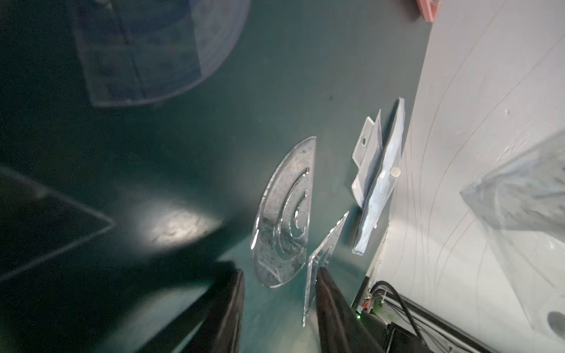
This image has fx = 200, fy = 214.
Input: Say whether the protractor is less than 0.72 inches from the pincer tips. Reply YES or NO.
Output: NO.
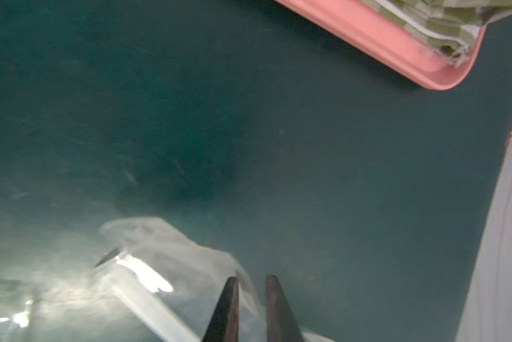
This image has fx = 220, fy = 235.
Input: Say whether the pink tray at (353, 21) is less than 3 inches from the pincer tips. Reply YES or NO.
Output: NO.
